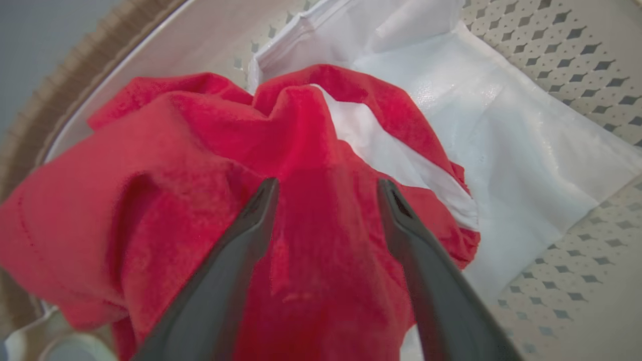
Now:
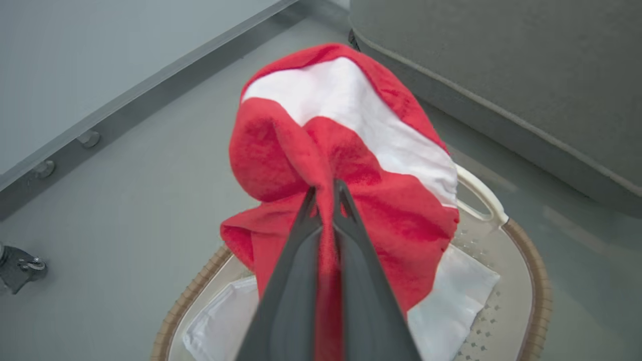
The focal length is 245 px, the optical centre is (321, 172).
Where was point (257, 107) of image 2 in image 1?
moved
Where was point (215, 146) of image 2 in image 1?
out of view
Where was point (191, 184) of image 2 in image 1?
out of view
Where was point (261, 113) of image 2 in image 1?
moved
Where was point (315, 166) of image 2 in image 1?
moved
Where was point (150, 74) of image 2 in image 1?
out of view
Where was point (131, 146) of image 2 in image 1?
out of view
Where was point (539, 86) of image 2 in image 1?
out of view
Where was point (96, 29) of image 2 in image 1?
out of view
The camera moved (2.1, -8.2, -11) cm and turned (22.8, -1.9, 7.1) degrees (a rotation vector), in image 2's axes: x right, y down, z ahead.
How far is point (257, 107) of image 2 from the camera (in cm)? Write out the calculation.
Same point in image 1: it moved, so can't triangulate
Depth ~ 10.1 cm
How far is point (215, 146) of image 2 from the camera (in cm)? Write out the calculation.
Same point in image 1: out of view, so can't triangulate
Depth ~ 43.7 cm
